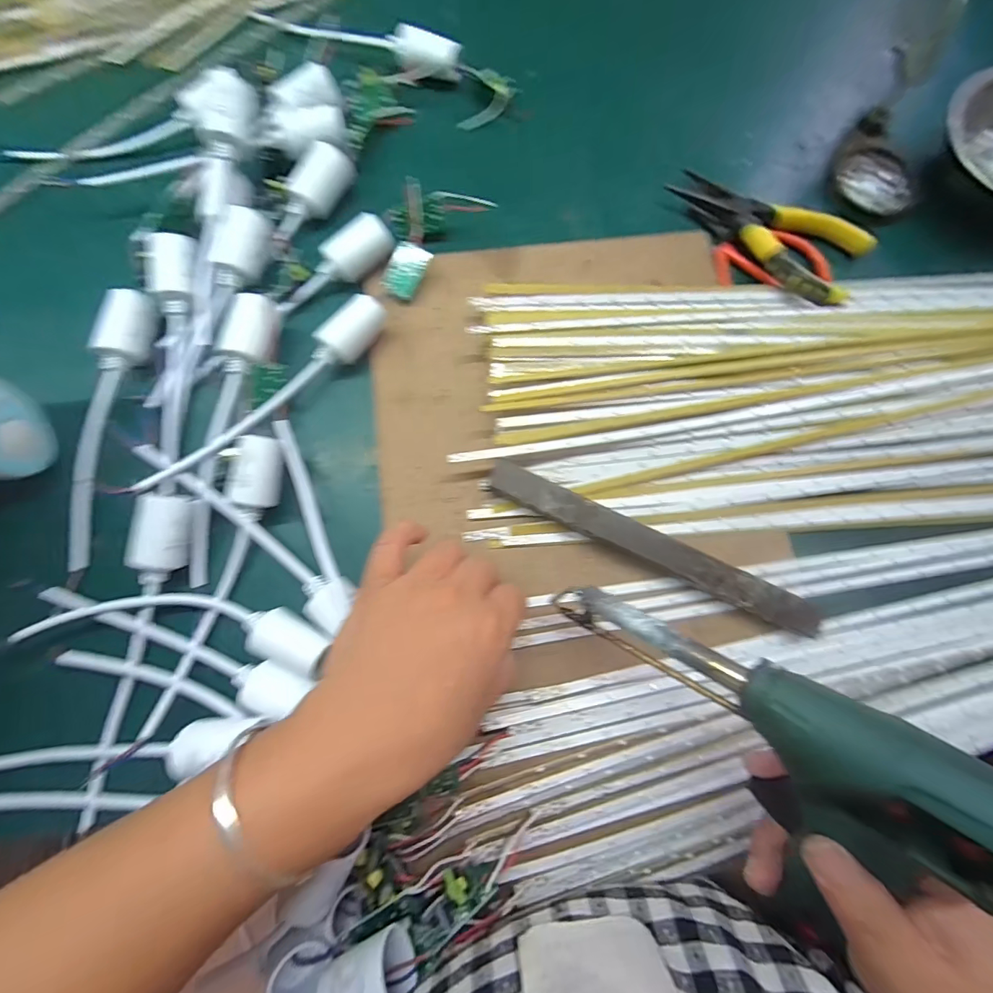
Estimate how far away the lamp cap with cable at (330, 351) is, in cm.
29.0
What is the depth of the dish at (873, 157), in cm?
35.8
